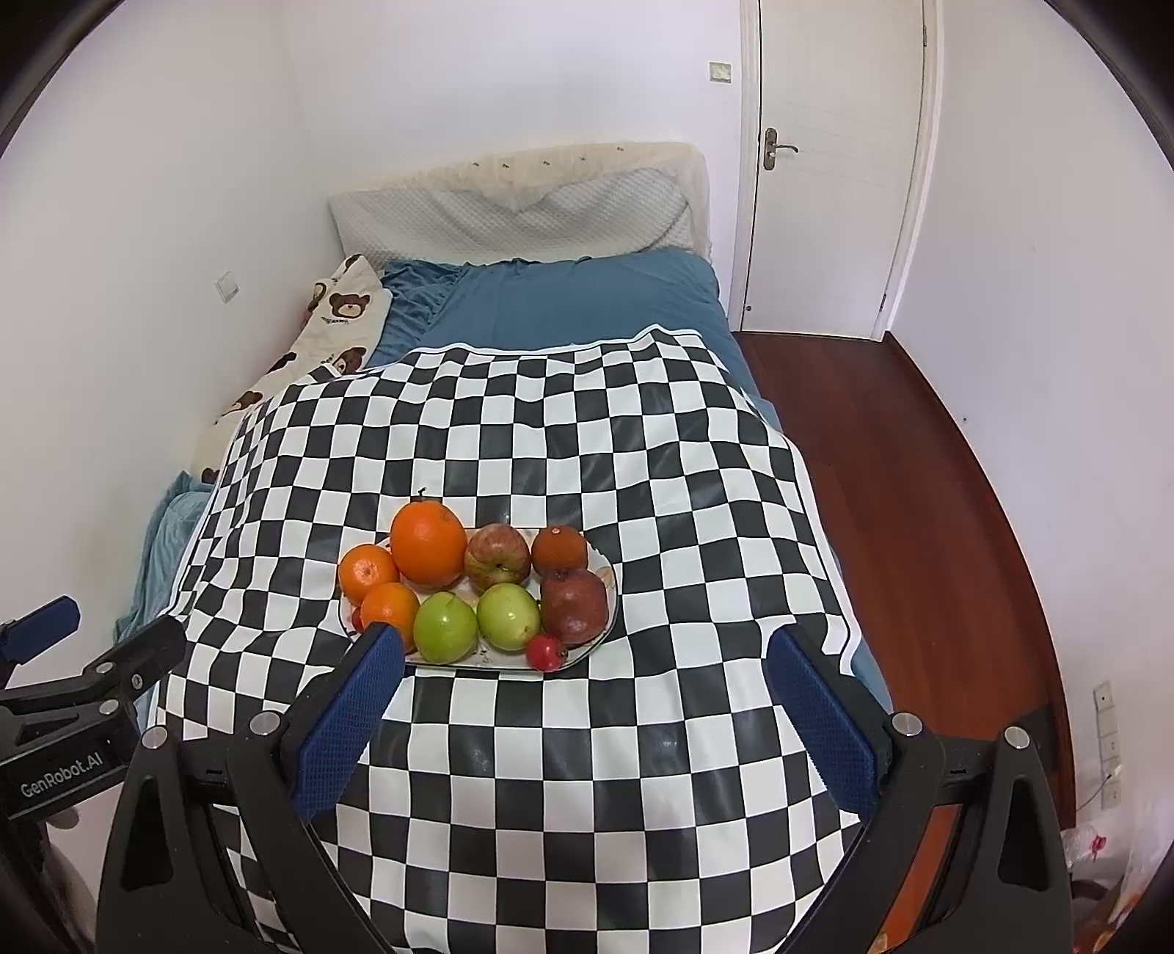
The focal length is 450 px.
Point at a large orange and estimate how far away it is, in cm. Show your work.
Location: (425, 531)
Edge pixels: (423, 585), (432, 499)
Apparent size = √((432 − 423)² + (585 − 499)²) = 86 px
Real size ≈ 8.3 cm
Distance from the camera = focal length × real size ÷ apparent size = 450 × 8.3 ÷ 86 = 43.4 cm
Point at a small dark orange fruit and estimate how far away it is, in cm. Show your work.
Location: (560, 548)
Edge pixels: (531, 553), (586, 544)
Apparent size = √((586 − 531)² + (553 − 544)²) = 56 px
Real size ≈ 5.2 cm
Distance from the camera = focal length × real size ÷ apparent size = 450 × 5.2 ÷ 56 = 41.8 cm
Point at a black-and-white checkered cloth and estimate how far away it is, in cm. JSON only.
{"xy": [633, 800], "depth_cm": 29.3}
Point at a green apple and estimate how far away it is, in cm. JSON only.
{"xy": [507, 610], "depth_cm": 36.9}
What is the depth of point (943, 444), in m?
1.514
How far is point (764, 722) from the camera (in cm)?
31.4
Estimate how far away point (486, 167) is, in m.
1.413
